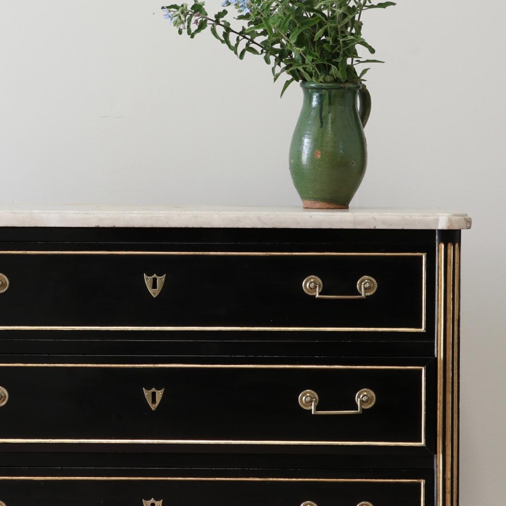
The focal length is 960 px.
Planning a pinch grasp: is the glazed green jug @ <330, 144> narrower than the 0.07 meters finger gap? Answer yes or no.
no
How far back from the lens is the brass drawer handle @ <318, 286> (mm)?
1787 millimeters
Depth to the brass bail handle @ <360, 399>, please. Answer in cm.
179.0 centimeters
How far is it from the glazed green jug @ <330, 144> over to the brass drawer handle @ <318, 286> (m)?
0.302 meters
